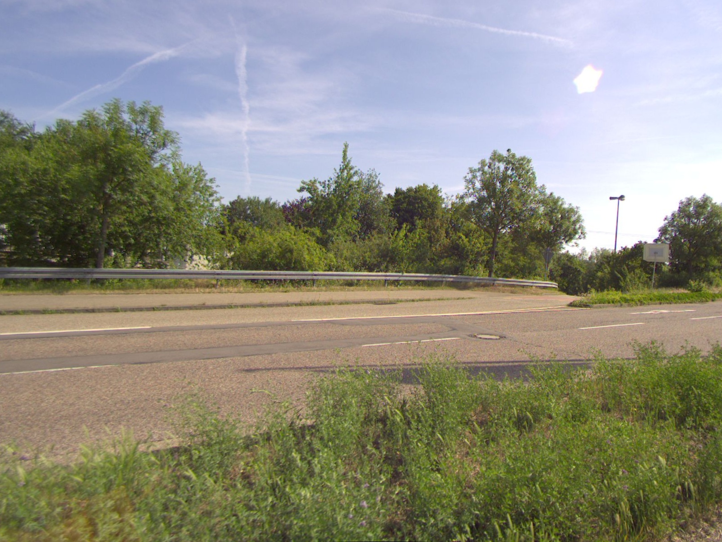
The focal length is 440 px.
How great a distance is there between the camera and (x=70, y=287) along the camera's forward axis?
47.6 feet

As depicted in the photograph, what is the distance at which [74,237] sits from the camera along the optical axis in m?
19.5

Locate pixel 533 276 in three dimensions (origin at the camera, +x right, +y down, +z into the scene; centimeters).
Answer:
(1283, 39, 3243)

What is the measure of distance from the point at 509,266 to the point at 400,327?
25.6m

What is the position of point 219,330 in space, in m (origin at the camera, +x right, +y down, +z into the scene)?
(-2.65, 1.07, 8.53)

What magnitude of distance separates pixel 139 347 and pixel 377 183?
42078 mm

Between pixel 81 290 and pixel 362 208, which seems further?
pixel 362 208

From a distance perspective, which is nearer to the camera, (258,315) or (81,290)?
(258,315)

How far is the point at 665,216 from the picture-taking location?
3791 cm

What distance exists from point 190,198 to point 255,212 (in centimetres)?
1633

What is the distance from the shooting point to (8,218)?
18.7 metres

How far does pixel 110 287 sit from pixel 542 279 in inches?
994

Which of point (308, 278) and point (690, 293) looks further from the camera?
point (690, 293)

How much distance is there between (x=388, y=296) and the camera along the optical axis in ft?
55.1

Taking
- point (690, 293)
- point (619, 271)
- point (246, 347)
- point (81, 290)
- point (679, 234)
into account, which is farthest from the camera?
point (619, 271)

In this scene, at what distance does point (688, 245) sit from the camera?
3841 centimetres

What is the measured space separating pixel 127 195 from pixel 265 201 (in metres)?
23.6

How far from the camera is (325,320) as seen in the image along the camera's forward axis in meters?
10.1

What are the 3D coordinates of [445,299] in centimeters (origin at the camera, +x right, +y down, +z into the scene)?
(325, 105, 1685)

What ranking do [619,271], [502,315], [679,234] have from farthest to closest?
[619,271] > [679,234] > [502,315]

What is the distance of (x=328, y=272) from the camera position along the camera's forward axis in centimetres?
1946

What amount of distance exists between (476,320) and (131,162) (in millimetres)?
11443

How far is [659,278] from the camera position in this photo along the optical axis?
36924mm
